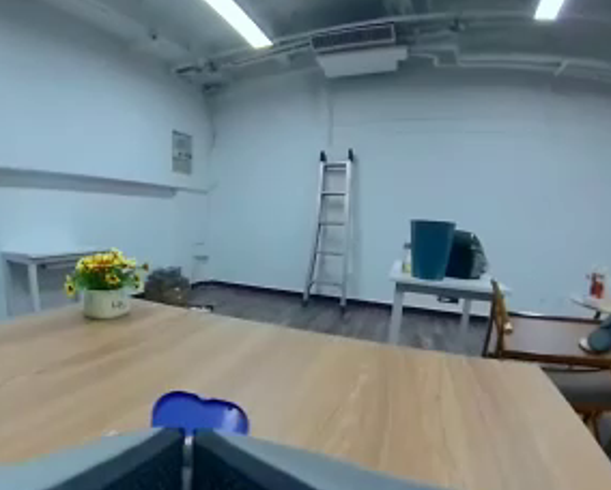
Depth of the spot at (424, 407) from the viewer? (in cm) 47.0 centimeters
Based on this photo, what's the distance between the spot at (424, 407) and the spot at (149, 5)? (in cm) 380.8 centimeters
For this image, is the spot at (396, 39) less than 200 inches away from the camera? yes
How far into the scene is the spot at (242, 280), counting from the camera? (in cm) 448.9 centimeters
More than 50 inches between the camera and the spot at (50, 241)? yes
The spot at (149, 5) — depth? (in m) 2.618 meters
